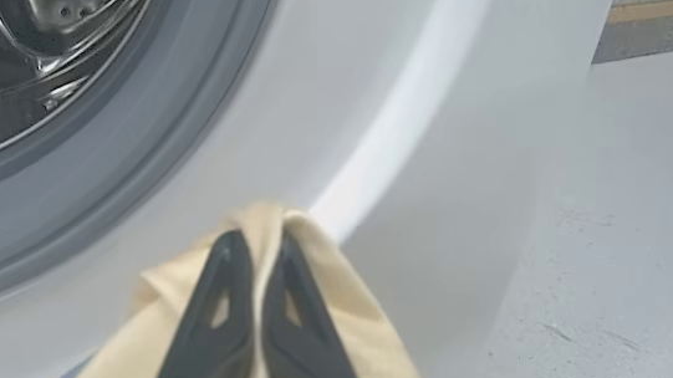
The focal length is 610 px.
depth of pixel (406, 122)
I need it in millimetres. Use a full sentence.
From the viewpoint of this photo, pixel (406, 122) is 268 millimetres away.
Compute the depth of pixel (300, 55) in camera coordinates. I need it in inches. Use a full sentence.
From the viewpoint of this photo, pixel (300, 55) is 9.7 inches away.
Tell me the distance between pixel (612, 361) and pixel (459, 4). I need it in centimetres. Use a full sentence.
Measured in 3D, the distance from pixel (612, 361) to pixel (459, 4) is 60.2 centimetres.
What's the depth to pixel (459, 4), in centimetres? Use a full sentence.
In this image, the depth of pixel (459, 4) is roughly 24.8 centimetres.
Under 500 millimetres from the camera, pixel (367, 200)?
Yes.
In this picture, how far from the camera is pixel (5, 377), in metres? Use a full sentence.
From where the picture was taken, pixel (5, 377) is about 0.275 metres away.
